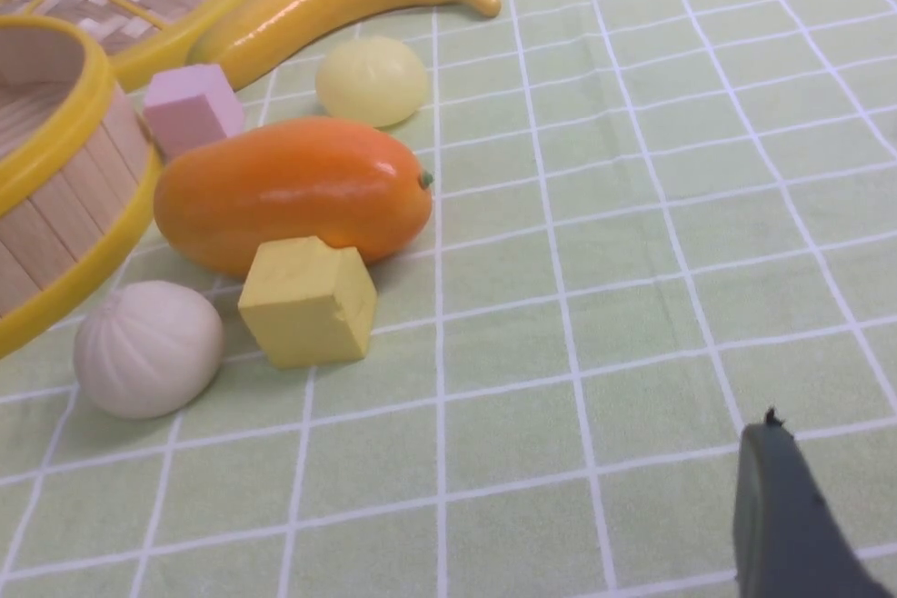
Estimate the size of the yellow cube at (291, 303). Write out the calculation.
Physical size ≈ 5.3 cm
Endpoints: (239, 310), (375, 293)
Apparent size = √((375 - 239)² + (310 - 293)²) = 137 px
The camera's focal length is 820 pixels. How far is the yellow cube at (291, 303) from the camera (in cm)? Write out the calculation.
Depth = focal length × physical size / apparent size = 820 × 5.3 / 137 = 31.7 cm
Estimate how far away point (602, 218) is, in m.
0.352
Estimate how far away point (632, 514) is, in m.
0.254
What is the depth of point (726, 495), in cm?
25.3
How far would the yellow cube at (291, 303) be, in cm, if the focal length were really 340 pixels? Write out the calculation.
Depth = focal length × physical size / apparent size = 340 × 5.3 / 137 = 13.2 cm
